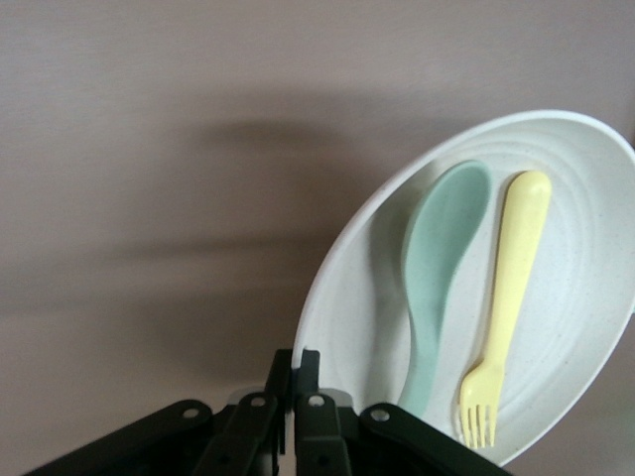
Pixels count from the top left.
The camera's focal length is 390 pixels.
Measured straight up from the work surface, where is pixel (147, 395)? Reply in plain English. It's 0 cm up.
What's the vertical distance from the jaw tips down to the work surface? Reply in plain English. The drop is 13 cm.
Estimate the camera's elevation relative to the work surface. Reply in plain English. It's 26 cm up.
